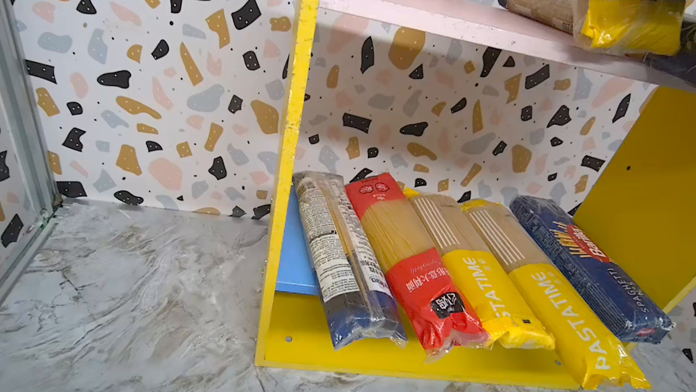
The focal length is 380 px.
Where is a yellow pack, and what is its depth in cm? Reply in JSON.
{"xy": [513, 327], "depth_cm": 39.1}
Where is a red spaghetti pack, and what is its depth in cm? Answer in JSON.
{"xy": [445, 322], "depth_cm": 38.2}
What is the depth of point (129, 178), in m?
0.685
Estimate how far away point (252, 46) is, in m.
0.587
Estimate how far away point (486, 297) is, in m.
0.417
